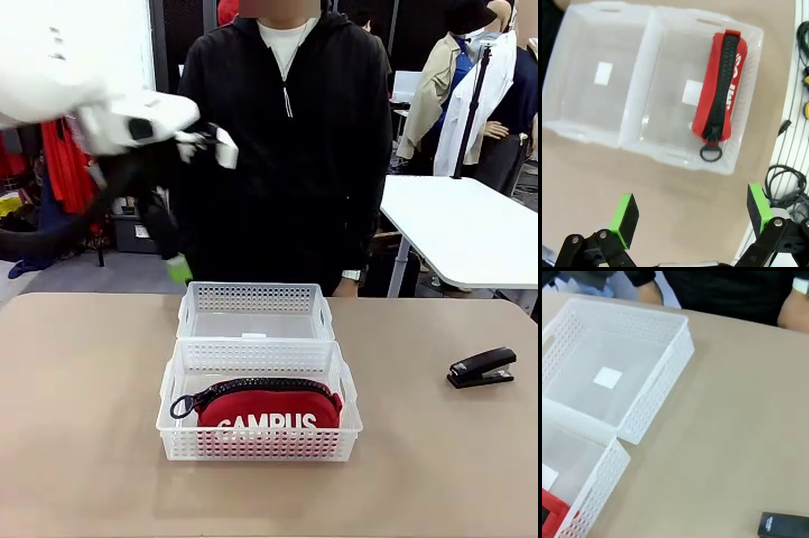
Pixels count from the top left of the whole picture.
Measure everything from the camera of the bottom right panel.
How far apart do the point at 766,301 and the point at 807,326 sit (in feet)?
0.349

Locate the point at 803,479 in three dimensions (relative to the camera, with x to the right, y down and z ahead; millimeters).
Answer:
(166, 95, 470)

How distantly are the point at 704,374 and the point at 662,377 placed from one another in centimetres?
7.4

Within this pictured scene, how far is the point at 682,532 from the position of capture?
0.490 metres

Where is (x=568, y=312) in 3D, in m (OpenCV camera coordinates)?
(-0.212, -0.187, 0.733)

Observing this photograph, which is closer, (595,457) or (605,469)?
(605,469)

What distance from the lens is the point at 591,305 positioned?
27.59 inches

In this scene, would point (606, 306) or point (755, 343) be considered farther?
point (606, 306)

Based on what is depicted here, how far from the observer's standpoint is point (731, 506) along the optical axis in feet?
1.592

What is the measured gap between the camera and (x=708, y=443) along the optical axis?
1.790 feet

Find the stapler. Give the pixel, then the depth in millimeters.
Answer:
(807,533), 386 millimeters

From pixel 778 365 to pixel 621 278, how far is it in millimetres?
2107

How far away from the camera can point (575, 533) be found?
0.501 m

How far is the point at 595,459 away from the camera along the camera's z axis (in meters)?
0.599

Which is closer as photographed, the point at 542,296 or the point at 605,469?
the point at 605,469

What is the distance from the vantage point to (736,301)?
0.735m

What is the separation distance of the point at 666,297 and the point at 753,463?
1847 mm

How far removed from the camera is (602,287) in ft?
7.415
